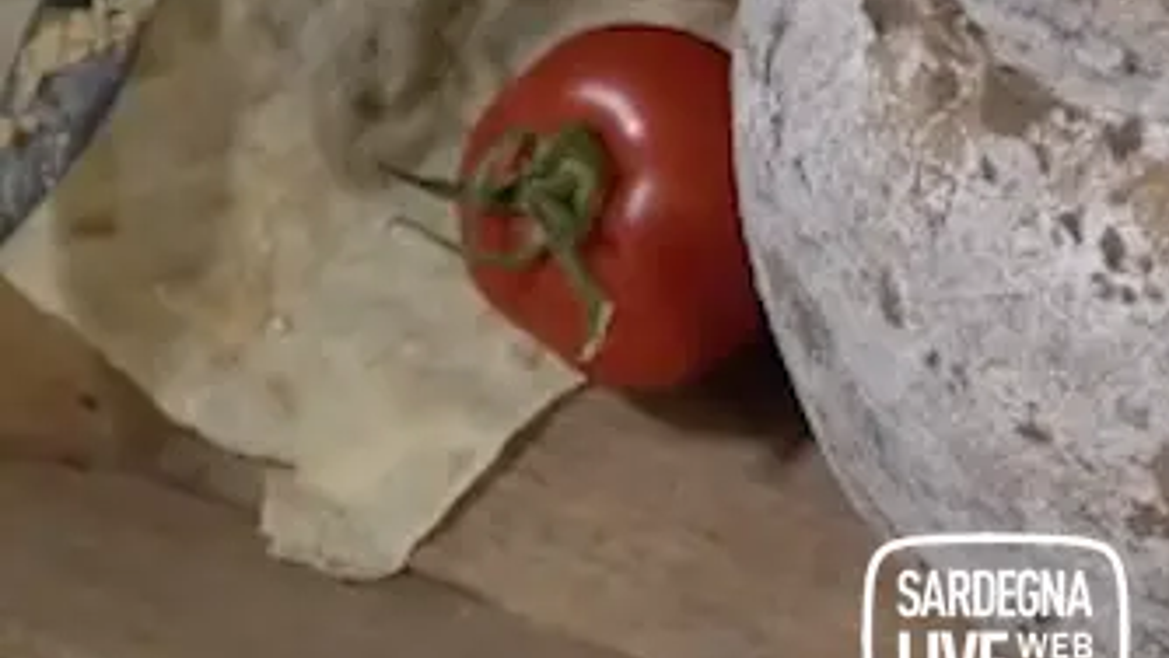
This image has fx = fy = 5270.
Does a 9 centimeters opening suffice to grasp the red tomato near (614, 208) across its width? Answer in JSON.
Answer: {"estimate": true}
